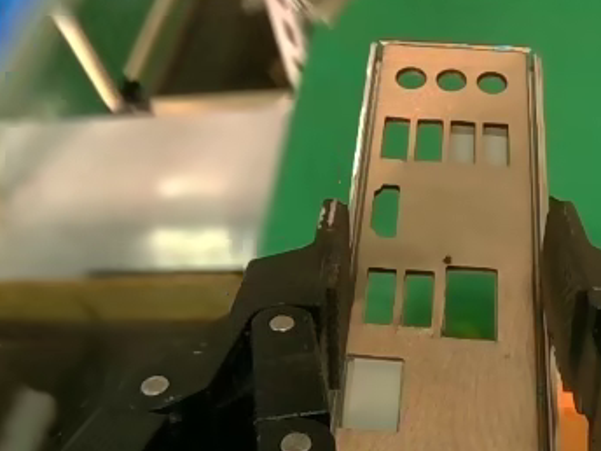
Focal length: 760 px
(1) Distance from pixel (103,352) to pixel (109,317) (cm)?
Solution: 3.8 cm
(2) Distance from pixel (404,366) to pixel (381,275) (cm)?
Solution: 2.2 cm
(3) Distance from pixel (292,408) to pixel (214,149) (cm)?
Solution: 76.3 cm
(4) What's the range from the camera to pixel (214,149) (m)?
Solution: 0.853 m
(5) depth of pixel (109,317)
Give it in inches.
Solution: 27.5 in
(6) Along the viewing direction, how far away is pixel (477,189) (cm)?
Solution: 17.1 cm
